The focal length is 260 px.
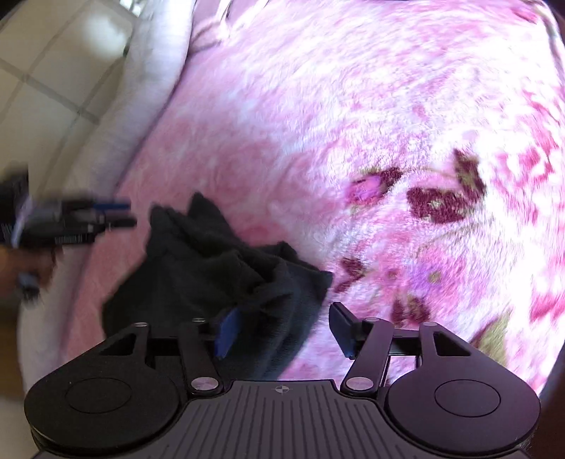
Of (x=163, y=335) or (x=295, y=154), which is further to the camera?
(x=295, y=154)

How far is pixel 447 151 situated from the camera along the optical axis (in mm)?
176

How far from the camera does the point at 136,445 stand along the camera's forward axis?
0.113 ft

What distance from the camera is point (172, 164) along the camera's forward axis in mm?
439

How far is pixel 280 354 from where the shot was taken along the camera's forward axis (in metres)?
0.188

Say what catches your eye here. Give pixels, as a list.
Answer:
- tiled floor (53,88)
- garment (212,268)

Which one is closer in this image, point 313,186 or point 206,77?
point 313,186

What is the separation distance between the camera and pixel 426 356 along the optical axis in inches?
2.57

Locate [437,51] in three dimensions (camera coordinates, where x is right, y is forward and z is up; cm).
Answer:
(18.4, 20.2, 22.9)

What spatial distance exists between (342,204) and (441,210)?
0.081 meters

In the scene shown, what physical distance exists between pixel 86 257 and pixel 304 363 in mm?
699

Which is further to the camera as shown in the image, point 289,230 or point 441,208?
point 289,230

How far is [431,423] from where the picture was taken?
0.040 m

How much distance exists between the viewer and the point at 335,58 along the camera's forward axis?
28.2 centimetres

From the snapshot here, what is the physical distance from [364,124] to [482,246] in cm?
15.1

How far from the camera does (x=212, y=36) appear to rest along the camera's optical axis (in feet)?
1.888

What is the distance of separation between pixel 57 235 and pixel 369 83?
365 mm

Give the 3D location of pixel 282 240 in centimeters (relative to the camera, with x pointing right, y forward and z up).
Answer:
(0.3, 23.2, 0.7)
